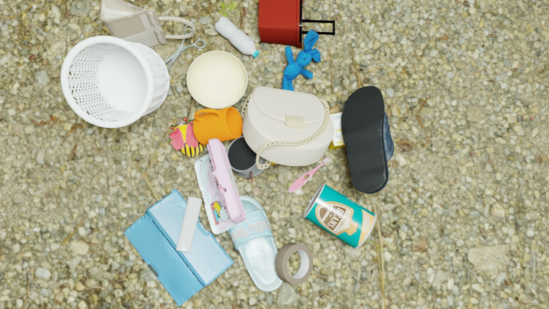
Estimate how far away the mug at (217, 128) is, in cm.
94.9
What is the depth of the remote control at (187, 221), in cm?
93.0
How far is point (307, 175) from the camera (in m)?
1.00
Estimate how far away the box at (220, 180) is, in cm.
92.3
